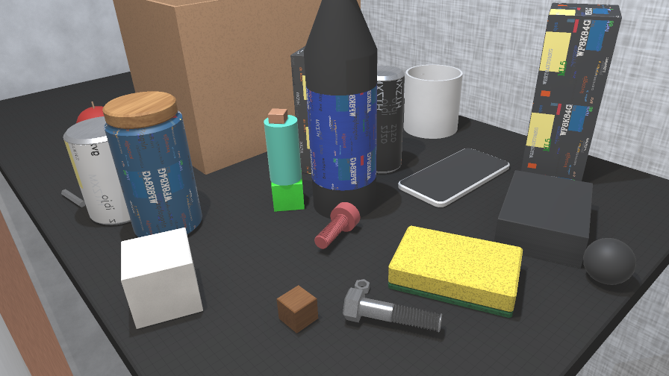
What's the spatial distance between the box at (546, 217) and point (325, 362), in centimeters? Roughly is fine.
~27 cm
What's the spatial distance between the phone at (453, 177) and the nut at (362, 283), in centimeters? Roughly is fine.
~23 cm
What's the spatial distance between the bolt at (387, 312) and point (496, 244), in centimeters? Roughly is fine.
~14 cm
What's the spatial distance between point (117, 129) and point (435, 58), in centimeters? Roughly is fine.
~90 cm
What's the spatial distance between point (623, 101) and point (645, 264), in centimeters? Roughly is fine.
~55 cm
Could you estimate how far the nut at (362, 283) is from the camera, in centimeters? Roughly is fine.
~47 cm
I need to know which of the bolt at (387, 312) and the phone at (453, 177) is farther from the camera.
the phone
